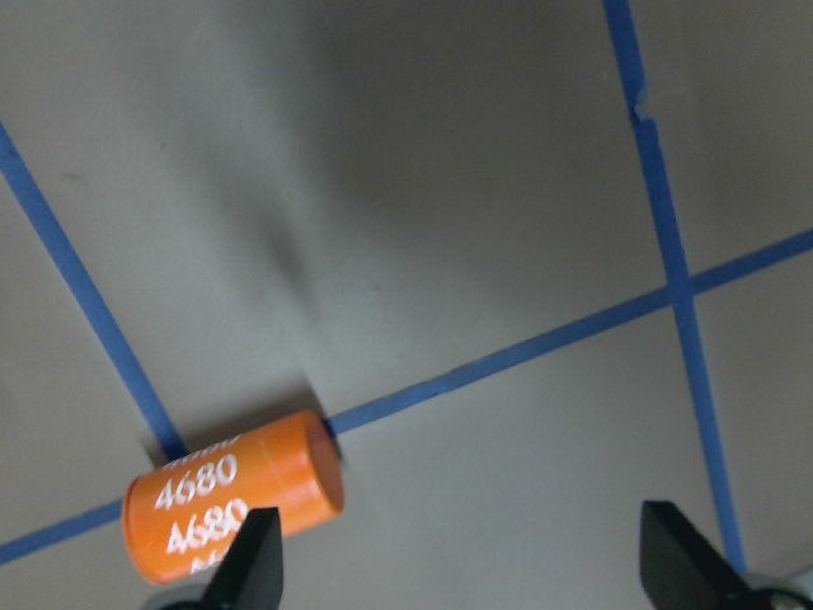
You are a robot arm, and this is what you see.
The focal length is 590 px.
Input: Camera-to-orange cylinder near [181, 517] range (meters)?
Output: Roughly 0.233 meters.
